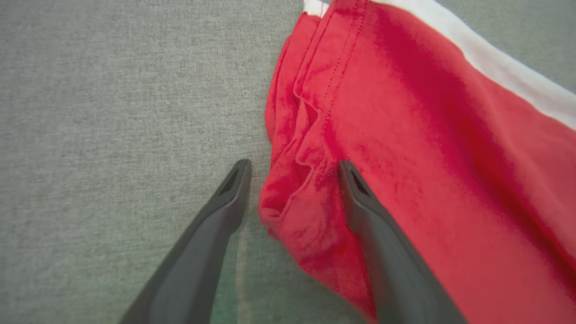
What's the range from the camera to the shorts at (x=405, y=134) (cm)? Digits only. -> 10.9
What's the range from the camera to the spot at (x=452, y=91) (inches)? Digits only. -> 4.2
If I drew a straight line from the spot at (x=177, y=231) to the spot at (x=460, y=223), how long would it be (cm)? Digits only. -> 12.4
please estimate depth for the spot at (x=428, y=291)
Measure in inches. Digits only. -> 2.1
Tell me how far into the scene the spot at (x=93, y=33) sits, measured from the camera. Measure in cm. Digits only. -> 11.2
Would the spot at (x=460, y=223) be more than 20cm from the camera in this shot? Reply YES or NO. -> NO
